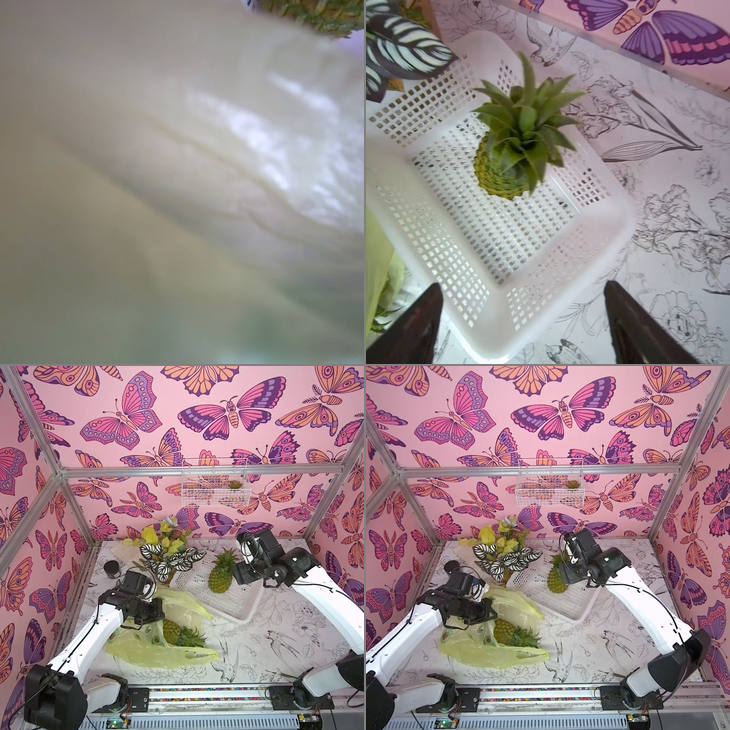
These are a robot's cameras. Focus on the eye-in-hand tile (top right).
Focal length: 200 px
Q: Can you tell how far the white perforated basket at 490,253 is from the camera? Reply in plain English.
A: 0.337 m, roughly.
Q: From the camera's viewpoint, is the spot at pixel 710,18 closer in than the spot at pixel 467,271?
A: no
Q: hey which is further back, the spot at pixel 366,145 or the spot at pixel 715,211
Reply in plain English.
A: The spot at pixel 715,211, I'd say.
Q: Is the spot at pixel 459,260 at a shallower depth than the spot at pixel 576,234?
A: yes
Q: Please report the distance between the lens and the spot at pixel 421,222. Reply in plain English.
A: It's roughly 0.275 m from the lens.
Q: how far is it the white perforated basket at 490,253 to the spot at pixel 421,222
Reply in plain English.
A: 0.119 m or so.
